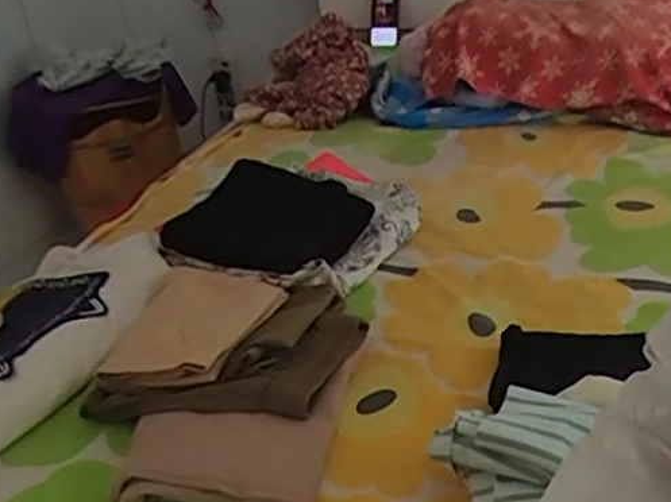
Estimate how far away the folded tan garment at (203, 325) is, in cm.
97.1
